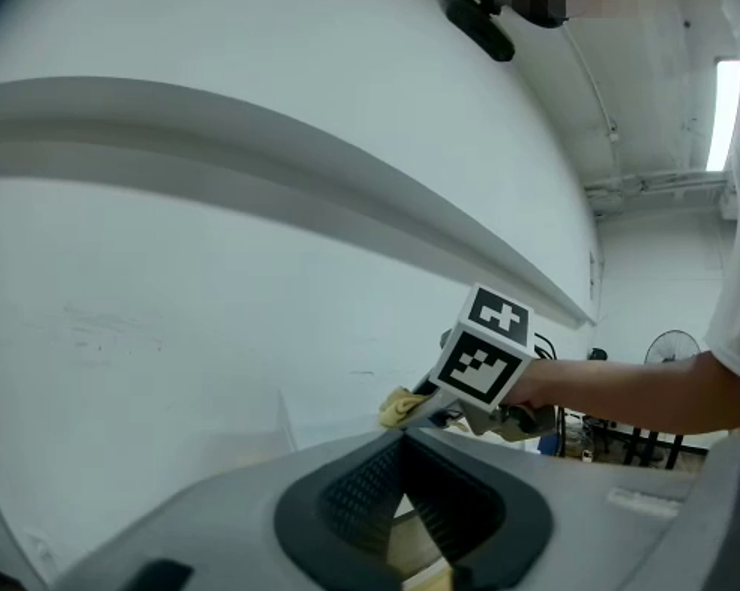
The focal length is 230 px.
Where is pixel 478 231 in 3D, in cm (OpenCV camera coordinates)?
(36.2, -22.5, 71.3)

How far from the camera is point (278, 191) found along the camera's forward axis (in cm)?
52.6

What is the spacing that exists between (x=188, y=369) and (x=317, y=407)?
1.043 ft

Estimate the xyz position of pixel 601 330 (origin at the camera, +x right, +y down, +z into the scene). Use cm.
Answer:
(289.0, 36.6, 198.8)

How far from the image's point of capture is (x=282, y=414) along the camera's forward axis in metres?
0.498

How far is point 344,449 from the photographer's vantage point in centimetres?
8.1

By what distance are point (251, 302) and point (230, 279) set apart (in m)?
0.068

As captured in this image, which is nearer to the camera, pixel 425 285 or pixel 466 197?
pixel 466 197

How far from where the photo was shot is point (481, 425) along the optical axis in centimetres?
17.6

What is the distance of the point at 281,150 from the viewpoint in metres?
0.485

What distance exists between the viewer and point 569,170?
1.482 metres

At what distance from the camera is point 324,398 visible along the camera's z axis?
554 mm

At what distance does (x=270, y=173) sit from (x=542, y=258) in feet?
3.806

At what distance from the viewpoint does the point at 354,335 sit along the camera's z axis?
610 mm

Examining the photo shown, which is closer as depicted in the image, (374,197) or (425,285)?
(374,197)

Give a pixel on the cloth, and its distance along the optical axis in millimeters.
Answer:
[401,408], 255 millimeters

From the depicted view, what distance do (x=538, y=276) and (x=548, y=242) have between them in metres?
0.215
